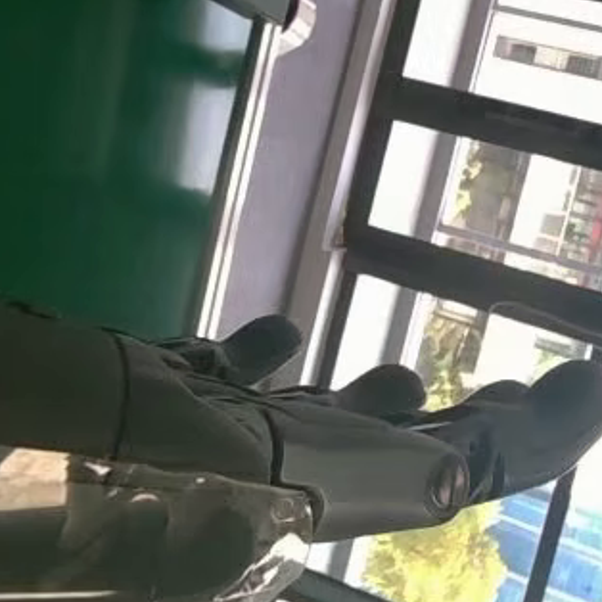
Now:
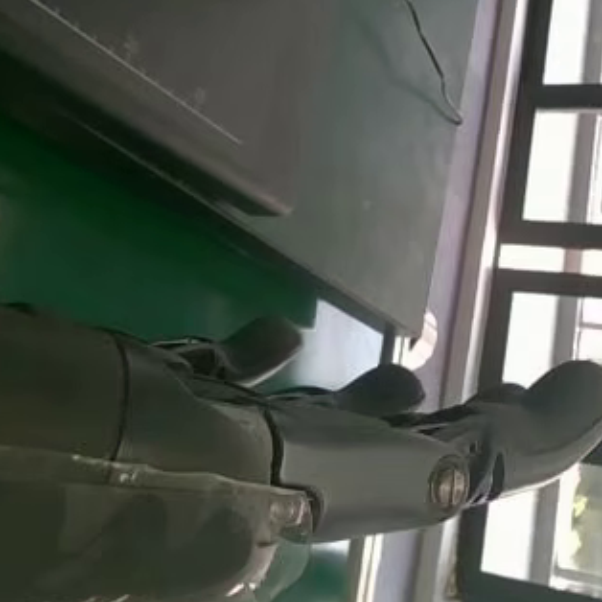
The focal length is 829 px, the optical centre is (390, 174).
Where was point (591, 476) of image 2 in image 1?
[489, 151]
